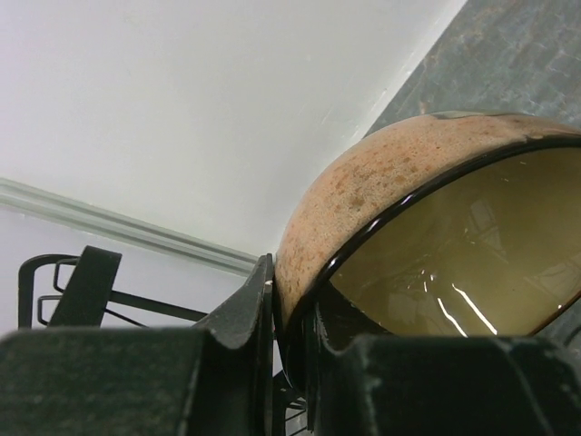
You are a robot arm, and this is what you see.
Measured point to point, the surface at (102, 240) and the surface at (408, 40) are 518mm apart.
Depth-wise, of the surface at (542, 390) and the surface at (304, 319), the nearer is the surface at (542, 390).
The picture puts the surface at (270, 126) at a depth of 488mm.
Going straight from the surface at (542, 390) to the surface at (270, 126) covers 483mm.
